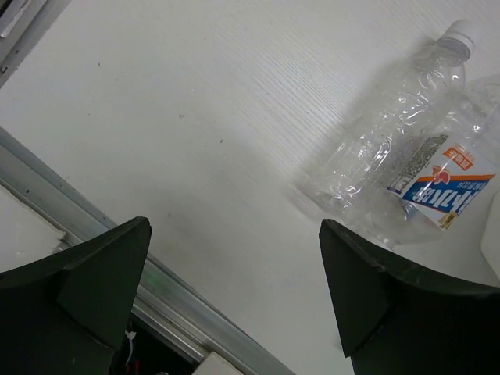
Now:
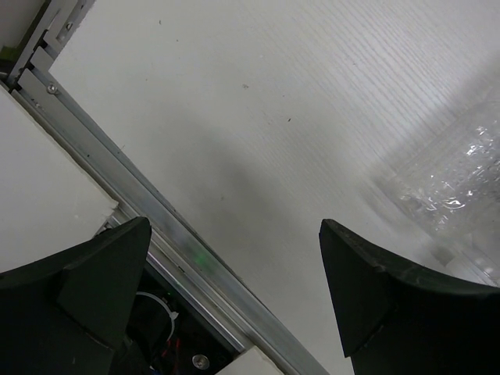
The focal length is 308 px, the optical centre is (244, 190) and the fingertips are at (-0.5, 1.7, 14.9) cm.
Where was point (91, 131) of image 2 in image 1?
[31, 167]
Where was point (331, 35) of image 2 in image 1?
[247, 72]
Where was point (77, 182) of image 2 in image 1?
[18, 217]
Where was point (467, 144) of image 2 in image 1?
[356, 148]
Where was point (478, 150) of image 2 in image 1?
[365, 152]
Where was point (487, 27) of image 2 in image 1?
[354, 66]
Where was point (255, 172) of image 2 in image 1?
[197, 188]
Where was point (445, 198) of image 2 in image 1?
[345, 187]
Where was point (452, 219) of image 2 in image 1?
[353, 202]
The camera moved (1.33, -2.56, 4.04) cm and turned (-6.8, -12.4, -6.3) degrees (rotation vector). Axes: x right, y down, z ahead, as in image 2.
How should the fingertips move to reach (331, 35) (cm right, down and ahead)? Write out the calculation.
Match in image 1: (247, 72)
Lens distortion: small
Corrected for the turn = (247, 72) rotated by (6.8, 12.4, 6.3) degrees = (333, 28)
Shift in y = 28 - 35 = -7 px, too small to triangulate
Depth: about 24.3 cm
Right of the camera: about 7.0 cm
Down from the camera: about -12.4 cm
Offset = (right, down, depth) - fingertips = (7.0, -12.4, 24.3) - (-0.5, 1.7, 14.9) = (7.5, -14.1, 9.4) cm
Would closing now pinch that exact spot? no
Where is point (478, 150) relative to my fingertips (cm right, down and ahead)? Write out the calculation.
Match in image 1: (365, 152)
Lens distortion: small
Corrected for the turn = (365, 152) rotated by (6.8, 12.4, 6.3) degrees = (461, 127)
Shift in y = 127 - 150 = -23 px
Pixels from centre = 127 - 190 = -63 px
Depth = (focal length * move down - pixels from centre * move ahead) / shift = (308 * (-2.56) - (-63) * 4.04) / (-23) = (-788.48 - (-254.52)) / (-23) = -533.96 / (-23) = 23.2 cm
Right of the camera: about 17.9 cm
Down from the camera: about -3.1 cm
Offset = (right, down, depth) - fingertips = (17.9, -3.1, 23.2) - (-0.5, 1.7, 14.9) = (18.4, -4.8, 8.3) cm
Would closing now pinch that exact spot? no
